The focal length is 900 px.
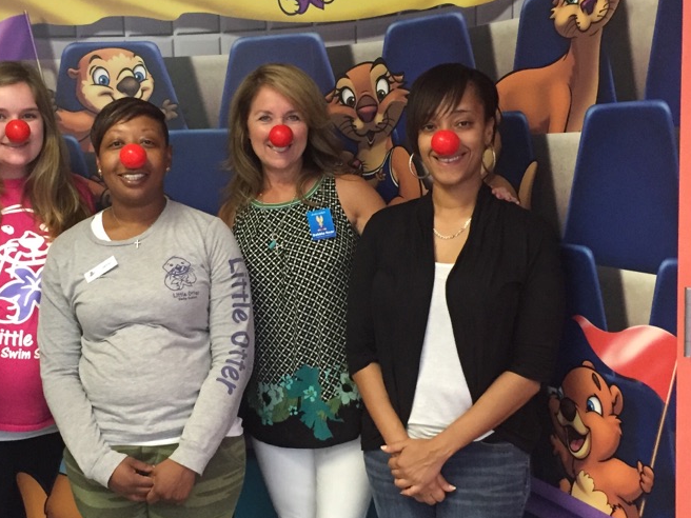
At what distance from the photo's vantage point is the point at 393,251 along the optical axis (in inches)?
76.1

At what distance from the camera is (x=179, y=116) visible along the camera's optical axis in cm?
264

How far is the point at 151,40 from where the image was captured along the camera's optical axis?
2624 mm

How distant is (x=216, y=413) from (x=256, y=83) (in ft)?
2.70

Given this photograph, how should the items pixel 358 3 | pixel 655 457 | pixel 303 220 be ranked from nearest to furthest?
pixel 655 457
pixel 303 220
pixel 358 3

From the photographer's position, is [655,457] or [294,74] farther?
[294,74]

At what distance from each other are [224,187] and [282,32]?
51cm

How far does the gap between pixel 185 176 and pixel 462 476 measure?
1.27m

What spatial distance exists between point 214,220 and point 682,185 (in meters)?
0.99

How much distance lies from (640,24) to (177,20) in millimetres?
1361

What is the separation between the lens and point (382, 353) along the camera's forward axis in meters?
1.92

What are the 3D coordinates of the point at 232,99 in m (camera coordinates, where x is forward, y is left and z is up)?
(2.49, 0.31, 0.44)

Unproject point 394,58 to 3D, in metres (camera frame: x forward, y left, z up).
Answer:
(2.50, -0.13, 0.55)

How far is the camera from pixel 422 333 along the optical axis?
1.85m

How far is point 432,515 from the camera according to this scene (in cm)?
189

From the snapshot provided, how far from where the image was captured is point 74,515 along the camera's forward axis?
2.36 m

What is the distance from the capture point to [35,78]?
2.23 metres

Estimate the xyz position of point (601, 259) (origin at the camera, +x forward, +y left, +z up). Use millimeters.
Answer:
(1929, -536, -2)

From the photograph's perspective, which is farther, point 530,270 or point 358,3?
point 358,3

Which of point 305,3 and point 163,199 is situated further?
point 305,3

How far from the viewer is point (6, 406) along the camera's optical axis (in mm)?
2114

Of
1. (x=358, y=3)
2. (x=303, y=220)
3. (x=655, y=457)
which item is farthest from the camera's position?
(x=358, y=3)

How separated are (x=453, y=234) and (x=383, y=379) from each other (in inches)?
13.4
